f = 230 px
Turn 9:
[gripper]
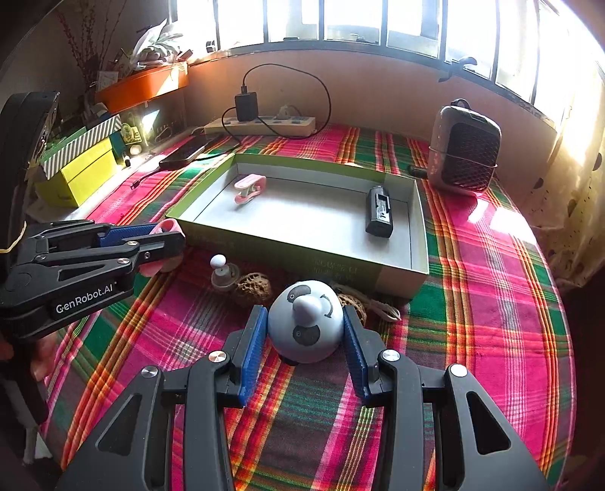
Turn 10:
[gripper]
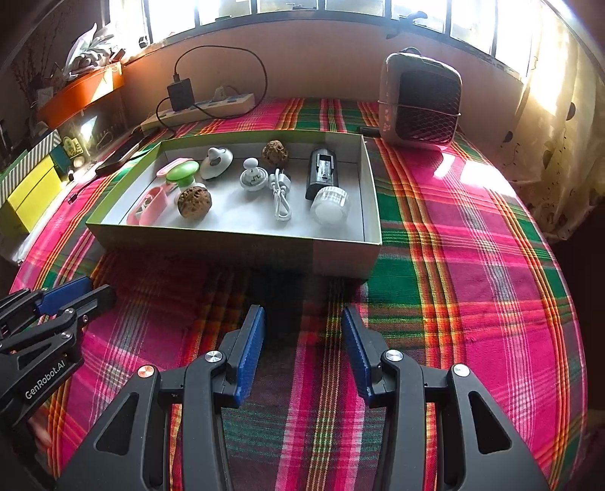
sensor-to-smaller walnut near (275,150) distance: 7.9 inches
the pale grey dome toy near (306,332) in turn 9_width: 1.5 inches
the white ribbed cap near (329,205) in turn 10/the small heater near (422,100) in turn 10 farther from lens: the small heater
